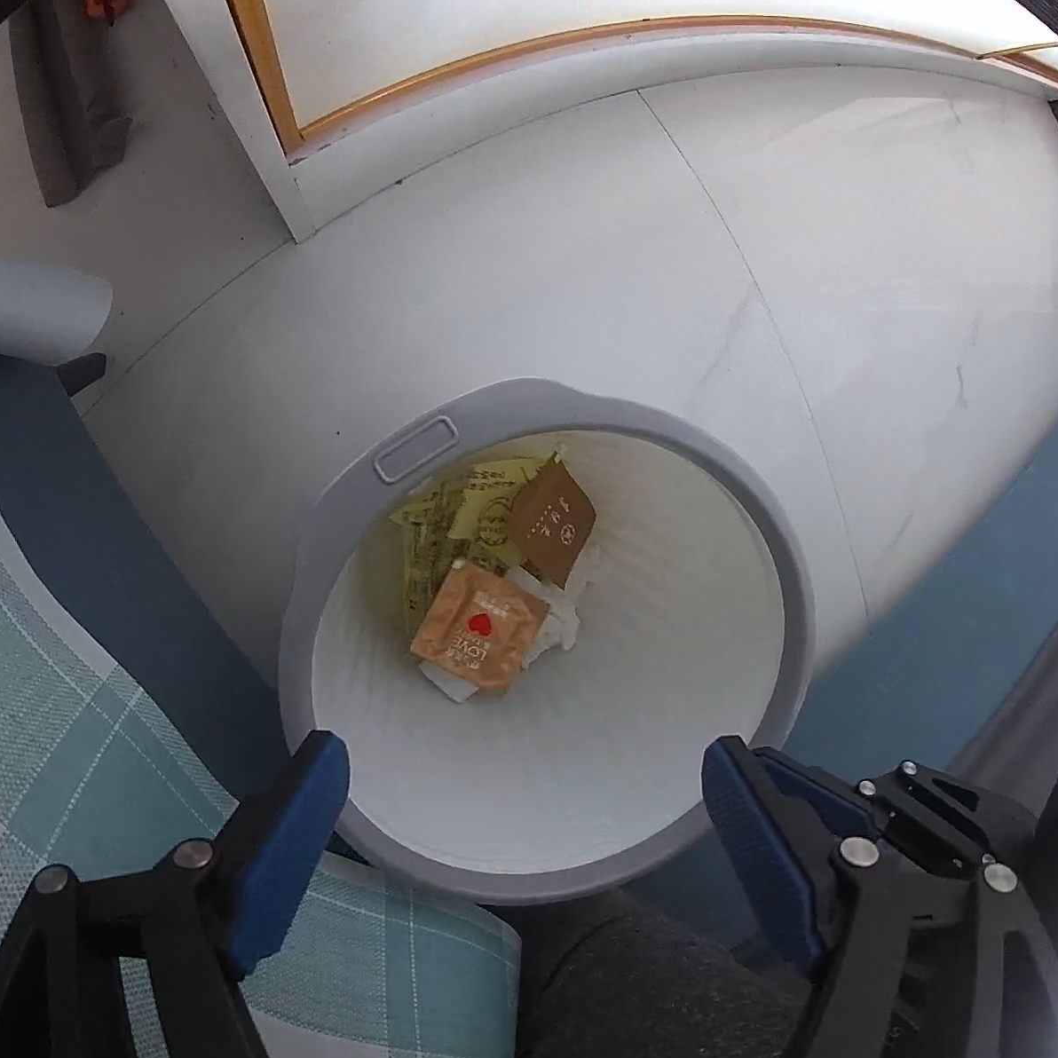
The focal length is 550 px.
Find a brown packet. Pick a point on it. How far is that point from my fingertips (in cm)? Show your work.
Where the fingertips would meet: pixel (519, 745), depth ≈ 13.1 cm
Brown packet: pixel (554, 530), depth ≈ 33.5 cm
Forward = object depth - fingertip depth = 33.5 - 13.1 = 20.4 cm
Right of the fingertips ≈ 2.1 cm
Down from the fingertips ≈ -8.0 cm
Total distance = sqrt(forward^2 + right^2 + down^2) = sqrt(20.4^2 + 2.1^2 + (-8.0)^2) = 22.0 cm
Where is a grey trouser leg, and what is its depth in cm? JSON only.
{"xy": [656, 1020], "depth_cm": 17.3}
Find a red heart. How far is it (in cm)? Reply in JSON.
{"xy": [480, 627], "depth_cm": 31.8}
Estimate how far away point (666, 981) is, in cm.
19.4
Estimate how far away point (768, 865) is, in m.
0.076
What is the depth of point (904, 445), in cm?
45.2
